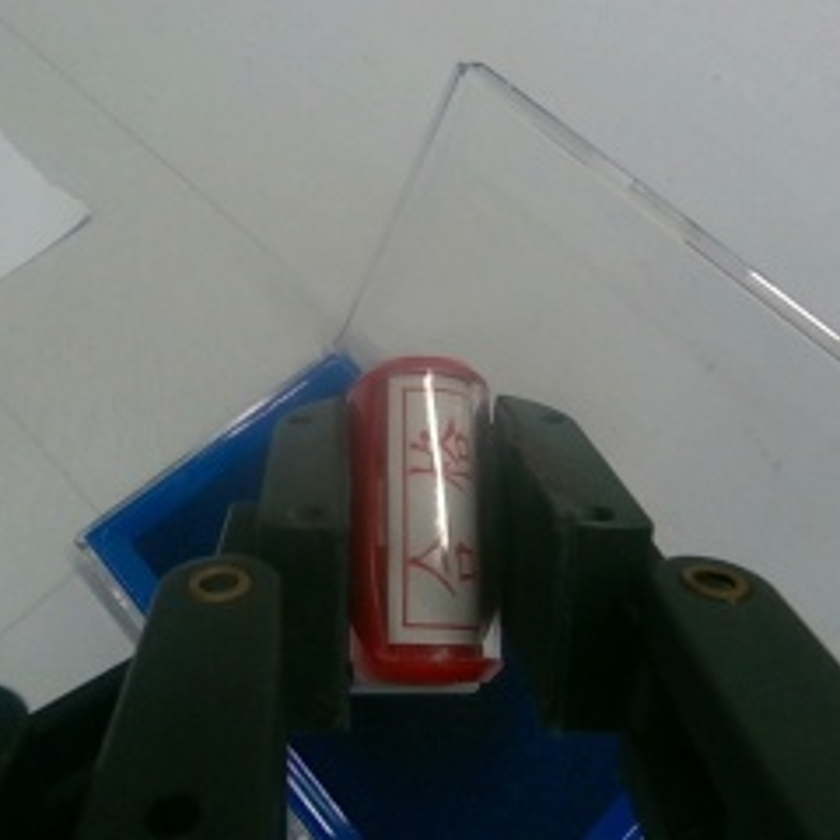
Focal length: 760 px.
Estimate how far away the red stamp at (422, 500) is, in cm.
9.2
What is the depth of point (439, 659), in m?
0.085
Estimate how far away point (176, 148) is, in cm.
26.2
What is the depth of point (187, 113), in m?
0.269
